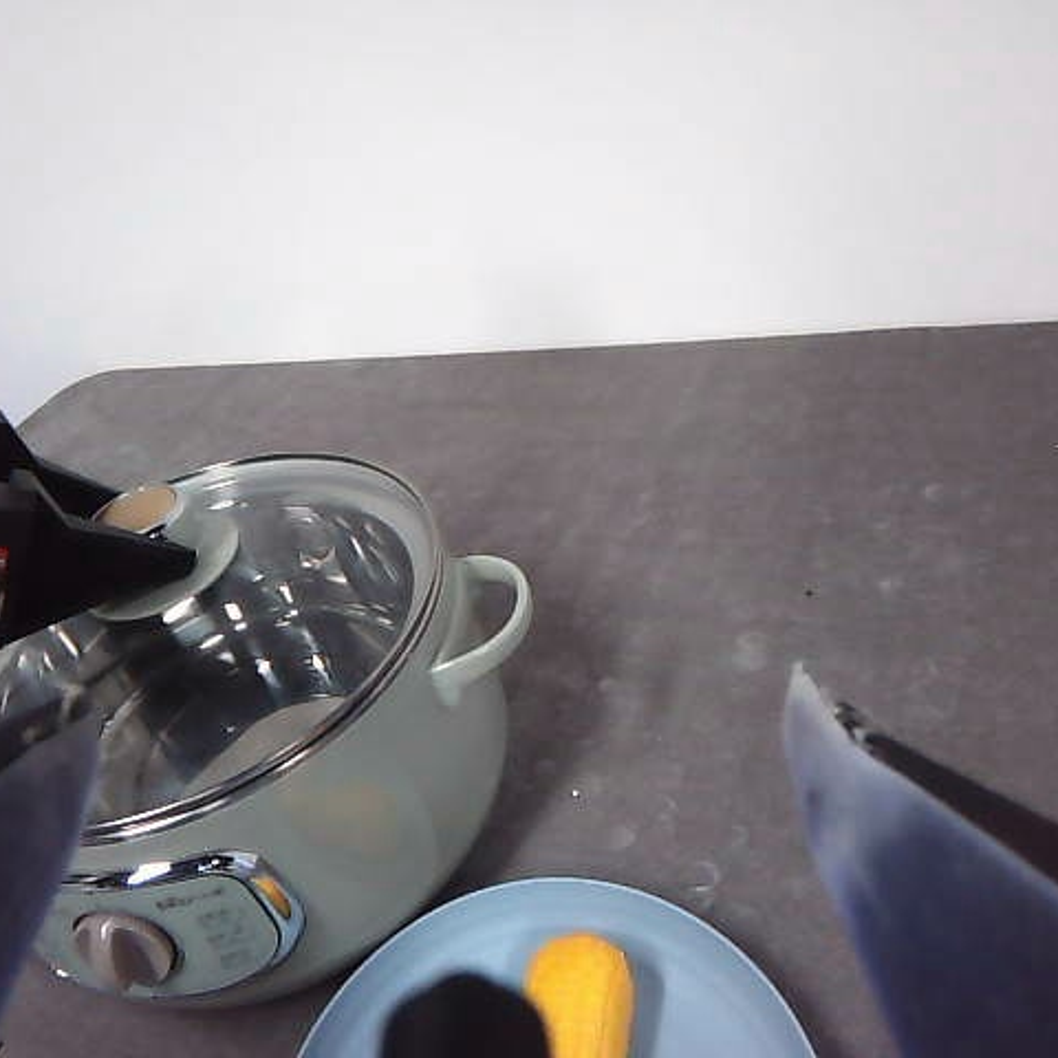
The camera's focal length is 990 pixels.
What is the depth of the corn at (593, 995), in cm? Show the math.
Physical span ≈ 4.1 cm
Endpoints: (525, 995), (635, 995)
Span in the image = 635 − 525 = 110 px
Distance from the camera = focal length × physical span ÷ span in the image = 990 × 4.1 ÷ 110 = 36.9 cm
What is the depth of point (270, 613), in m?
0.533
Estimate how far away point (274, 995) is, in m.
0.412
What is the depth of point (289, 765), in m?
0.361
